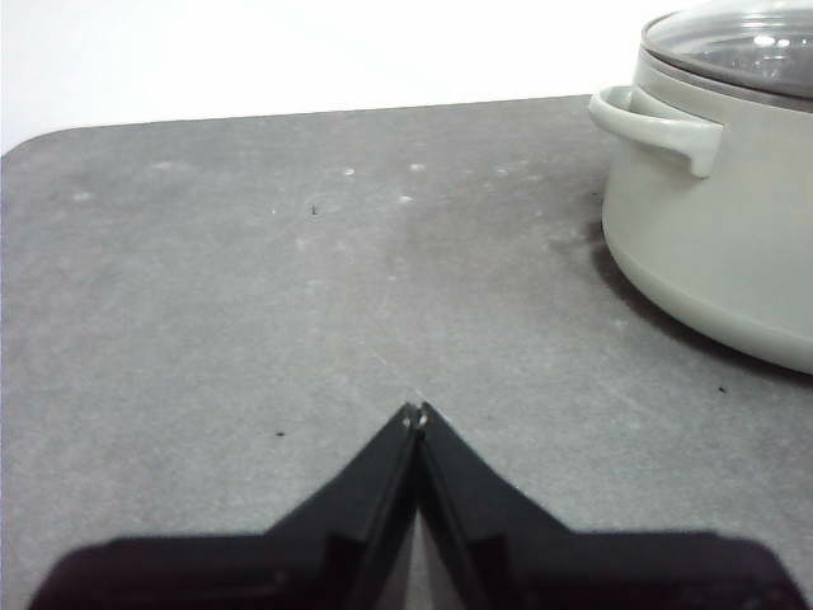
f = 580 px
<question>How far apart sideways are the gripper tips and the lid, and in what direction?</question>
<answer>Right: 20 centimetres.</answer>
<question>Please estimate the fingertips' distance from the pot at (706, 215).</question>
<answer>21 centimetres.</answer>
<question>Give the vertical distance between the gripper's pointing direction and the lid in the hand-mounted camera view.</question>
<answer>Up: 10 centimetres.</answer>
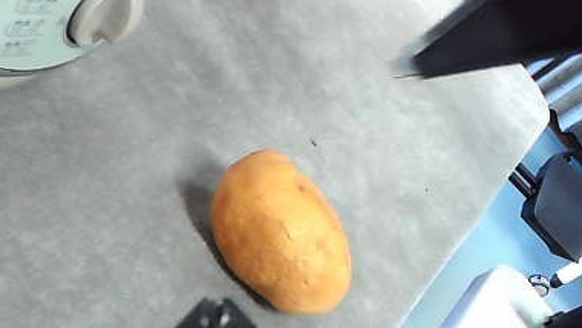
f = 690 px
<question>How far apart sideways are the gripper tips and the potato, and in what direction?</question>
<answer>Right: 3 centimetres.</answer>
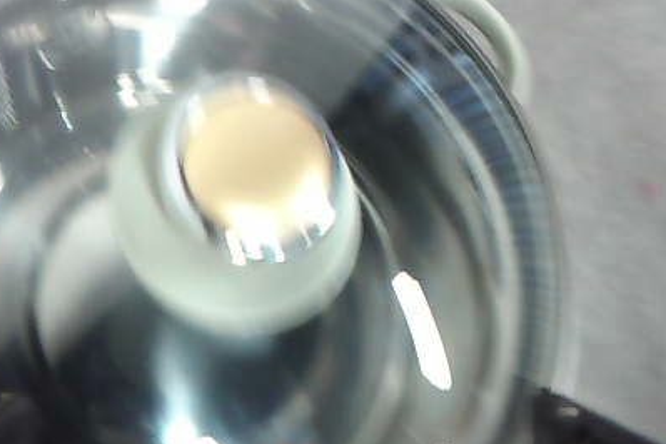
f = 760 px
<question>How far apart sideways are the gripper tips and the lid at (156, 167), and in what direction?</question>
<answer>Left: 3 centimetres.</answer>
